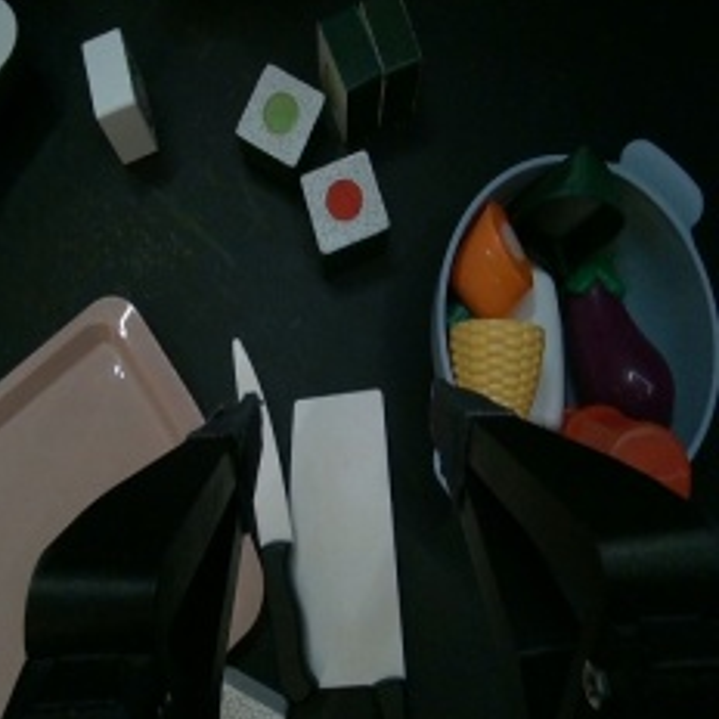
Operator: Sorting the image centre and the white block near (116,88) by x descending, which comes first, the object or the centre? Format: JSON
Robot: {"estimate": "the centre"}
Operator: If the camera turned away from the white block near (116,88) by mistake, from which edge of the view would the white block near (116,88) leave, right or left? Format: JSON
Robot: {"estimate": "left"}
